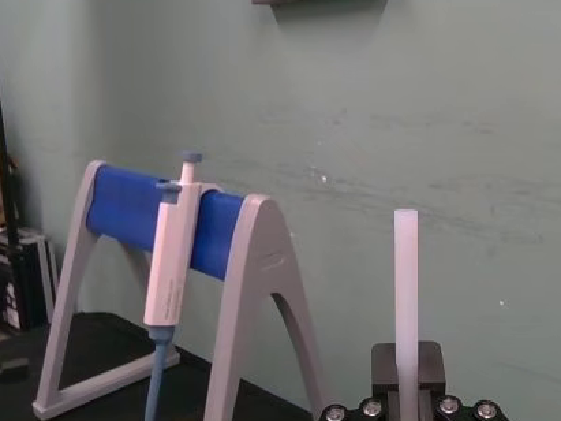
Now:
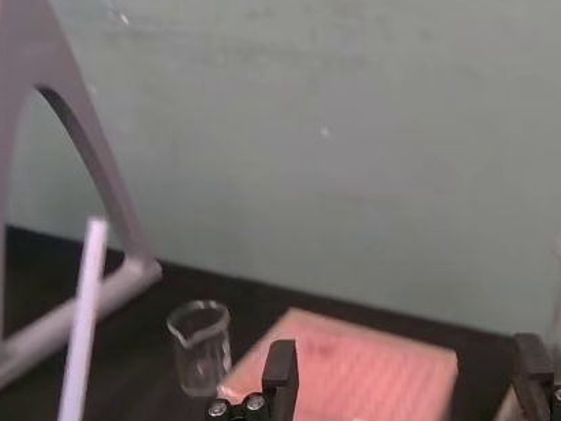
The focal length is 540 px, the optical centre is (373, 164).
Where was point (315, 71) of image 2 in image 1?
[495, 244]
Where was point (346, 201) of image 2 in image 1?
[519, 374]
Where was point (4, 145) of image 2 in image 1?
[242, 345]
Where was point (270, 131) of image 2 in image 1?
[447, 294]
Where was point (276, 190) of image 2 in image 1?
[449, 351]
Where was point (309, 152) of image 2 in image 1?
[484, 319]
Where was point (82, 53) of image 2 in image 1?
[287, 205]
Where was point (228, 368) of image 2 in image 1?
out of view
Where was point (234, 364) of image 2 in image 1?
out of view
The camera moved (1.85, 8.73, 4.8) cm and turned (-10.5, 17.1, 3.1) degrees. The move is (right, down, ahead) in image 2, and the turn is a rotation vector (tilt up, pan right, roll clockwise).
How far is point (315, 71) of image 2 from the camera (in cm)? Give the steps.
Same point in image 1: (495, 244)
Lens distortion: small
Corrected for the turn = (495, 244) rotated by (10.5, -17.1, -3.1) degrees = (332, 141)
Parallax in y = 141 - 71 = 70 px
Pixels from centre = 141 - 164 = -23 px
Depth = (focal length * move down - pixels from centre * move ahead) / parallax = (540 * 8.73 - (-23) * 4.8) / 70 = (4714.2 - (-110.4)) / 70 = 4824.6 / 70 = 68.9 cm
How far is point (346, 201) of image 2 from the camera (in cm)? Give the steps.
Same point in image 1: (519, 374)
Lens distortion: small
Corrected for the turn = (519, 374) rotated by (10.5, -17.1, -3.1) degrees = (359, 258)
Parallax in y = 258 - 201 = 57 px
Pixels from centre = 258 - 164 = 94 px
Depth = (focal length * move down - pixels from centre * move ahead) / parallax = (540 * 8.73 - 94 * 4.8) / 57 = (4714.2 - 451.2) / 57 = 4263 / 57 = 74.8 cm
